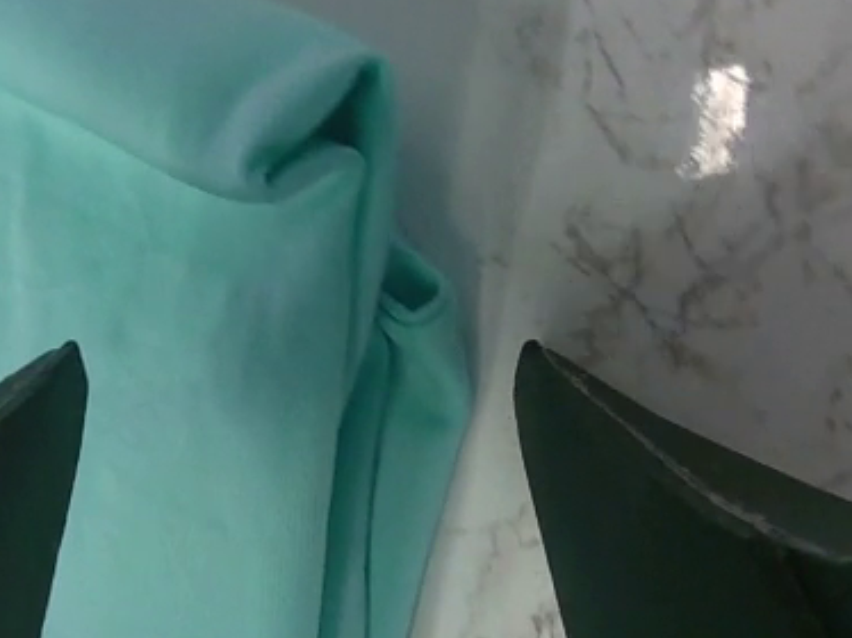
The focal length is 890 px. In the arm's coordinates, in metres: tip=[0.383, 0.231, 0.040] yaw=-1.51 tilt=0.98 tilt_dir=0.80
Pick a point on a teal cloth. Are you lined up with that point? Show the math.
Teal cloth: pixel (208, 279)
Where the gripper would land, going straight down: (312, 368)
Error right in the image: about -0.026 m
Error up in the image: about 0.012 m
Image right, in the arm's axes = (cos(yaw), sin(yaw)) = (cos(-1.51), sin(-1.51)) = (0.061, -0.998)
Image up, in the arm's axes = (-sin(yaw), cos(yaw)) = (0.998, 0.061)
Move = error right * image right + error up * image up = -0.026 * (0.061, -0.998) + 0.012 * (0.998, 0.061) = (0.010, 0.027) m
Goal = tip + move = (0.383, 0.231) + (0.010, 0.027) = (0.393, 0.258) m
Length of the move = sqrt(0.010^2 + 0.027^2) = 0.029 m
Lined up (within 0.02 m)? 0.029 >= 0.02, so no
